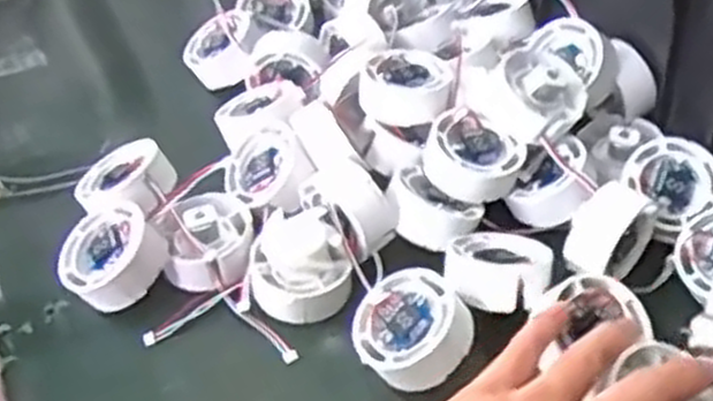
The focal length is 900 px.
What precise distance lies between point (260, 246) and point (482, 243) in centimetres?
11.9

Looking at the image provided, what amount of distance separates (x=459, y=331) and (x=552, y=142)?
0.138 metres

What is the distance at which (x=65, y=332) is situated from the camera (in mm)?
483

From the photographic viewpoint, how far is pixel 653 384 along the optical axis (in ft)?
1.229

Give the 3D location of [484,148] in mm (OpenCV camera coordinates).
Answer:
(72, -30, 505)

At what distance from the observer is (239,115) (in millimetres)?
567

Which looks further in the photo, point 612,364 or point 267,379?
point 267,379

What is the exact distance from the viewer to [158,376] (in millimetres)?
465

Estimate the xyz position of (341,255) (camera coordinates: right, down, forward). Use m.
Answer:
(-0.008, 0.029, 0.486)

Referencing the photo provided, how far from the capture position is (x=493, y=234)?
0.492 meters

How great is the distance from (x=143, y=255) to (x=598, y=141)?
28.0cm

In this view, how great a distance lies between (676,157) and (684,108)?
0.150 ft

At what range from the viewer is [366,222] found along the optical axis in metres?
0.481

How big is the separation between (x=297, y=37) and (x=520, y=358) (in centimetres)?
27.1

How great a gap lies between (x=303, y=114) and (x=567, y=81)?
153mm

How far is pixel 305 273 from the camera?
0.480 metres

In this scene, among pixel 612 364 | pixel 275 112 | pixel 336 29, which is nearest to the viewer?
pixel 612 364

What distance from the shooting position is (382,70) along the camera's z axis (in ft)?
1.776

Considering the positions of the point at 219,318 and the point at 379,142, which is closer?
the point at 219,318

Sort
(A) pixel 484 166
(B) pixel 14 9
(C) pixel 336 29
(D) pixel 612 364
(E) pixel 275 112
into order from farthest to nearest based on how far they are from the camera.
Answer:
1. (B) pixel 14 9
2. (C) pixel 336 29
3. (E) pixel 275 112
4. (A) pixel 484 166
5. (D) pixel 612 364

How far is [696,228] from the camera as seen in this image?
48.5 centimetres

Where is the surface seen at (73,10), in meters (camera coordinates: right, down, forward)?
(-0.235, -0.157, 0.735)

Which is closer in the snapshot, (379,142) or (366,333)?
(366,333)
